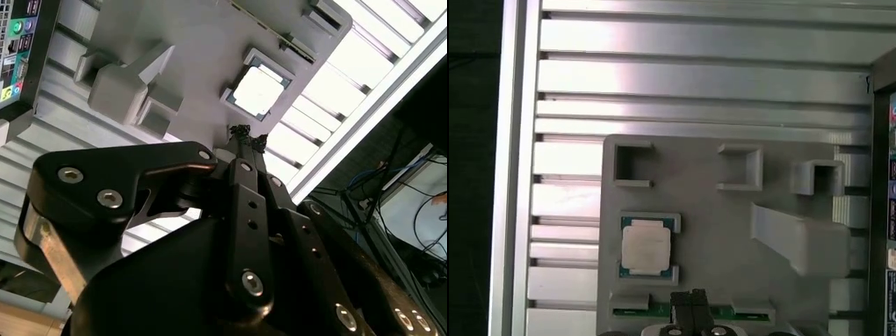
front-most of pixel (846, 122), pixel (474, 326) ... pixel (846, 122)
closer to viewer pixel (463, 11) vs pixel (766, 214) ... pixel (766, 214)
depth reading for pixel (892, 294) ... 31.5 cm
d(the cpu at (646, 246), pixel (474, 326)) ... 116.1 cm
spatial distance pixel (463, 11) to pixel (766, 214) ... 136.0 cm
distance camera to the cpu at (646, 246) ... 31.1 cm
